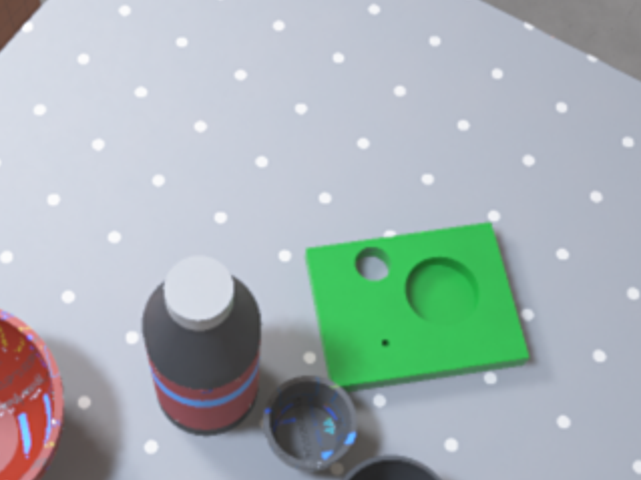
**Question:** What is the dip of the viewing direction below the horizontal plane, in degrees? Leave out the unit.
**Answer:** 65

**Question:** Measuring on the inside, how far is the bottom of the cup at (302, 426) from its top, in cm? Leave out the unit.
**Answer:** 3.0

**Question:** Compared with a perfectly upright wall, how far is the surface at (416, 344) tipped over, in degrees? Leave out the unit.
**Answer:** 90

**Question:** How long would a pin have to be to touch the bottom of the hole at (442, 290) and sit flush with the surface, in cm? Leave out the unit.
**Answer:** 1.2

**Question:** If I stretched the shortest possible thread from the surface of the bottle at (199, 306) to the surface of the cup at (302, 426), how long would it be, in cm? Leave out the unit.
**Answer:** 0.9

